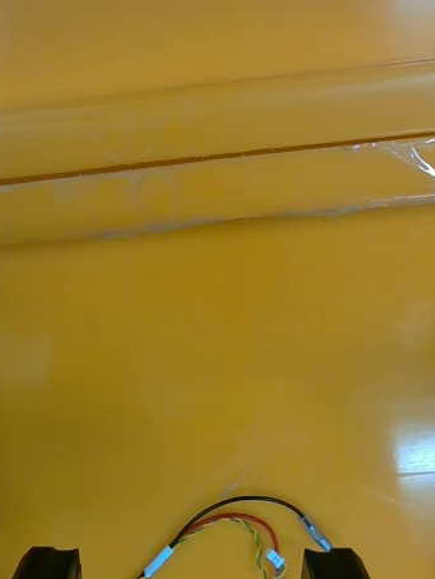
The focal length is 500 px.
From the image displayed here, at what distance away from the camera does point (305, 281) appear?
201mm

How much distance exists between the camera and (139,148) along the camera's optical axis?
12.3cm

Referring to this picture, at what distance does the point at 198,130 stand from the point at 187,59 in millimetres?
68

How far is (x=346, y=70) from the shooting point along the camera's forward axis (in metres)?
0.178

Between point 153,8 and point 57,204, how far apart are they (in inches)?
3.44

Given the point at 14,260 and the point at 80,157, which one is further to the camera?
the point at 14,260

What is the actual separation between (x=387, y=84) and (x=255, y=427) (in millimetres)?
152

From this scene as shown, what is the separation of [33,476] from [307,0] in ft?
0.751

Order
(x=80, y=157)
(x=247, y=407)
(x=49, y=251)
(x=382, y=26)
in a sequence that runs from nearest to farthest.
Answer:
(x=80, y=157) < (x=382, y=26) < (x=49, y=251) < (x=247, y=407)

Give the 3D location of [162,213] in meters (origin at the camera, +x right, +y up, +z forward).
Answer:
(-0.014, 0.019, 0.127)

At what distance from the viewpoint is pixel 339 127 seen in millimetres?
123

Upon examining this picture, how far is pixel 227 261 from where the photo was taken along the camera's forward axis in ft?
0.650

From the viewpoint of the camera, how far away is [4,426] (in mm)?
221

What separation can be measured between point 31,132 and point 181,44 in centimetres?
7.7

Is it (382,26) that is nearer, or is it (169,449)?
(382,26)

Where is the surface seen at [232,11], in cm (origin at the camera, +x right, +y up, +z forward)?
(0.5, 9.3, 17.2)

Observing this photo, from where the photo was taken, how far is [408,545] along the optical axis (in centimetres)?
24.7

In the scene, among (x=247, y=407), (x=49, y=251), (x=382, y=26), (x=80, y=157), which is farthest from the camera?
(x=247, y=407)

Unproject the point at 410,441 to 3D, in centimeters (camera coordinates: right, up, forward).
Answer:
(8.9, -7.0, 22.6)

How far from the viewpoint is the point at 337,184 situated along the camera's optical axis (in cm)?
12.6

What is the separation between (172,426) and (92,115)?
5.73 inches

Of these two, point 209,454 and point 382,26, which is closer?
point 382,26

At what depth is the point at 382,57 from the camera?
177mm
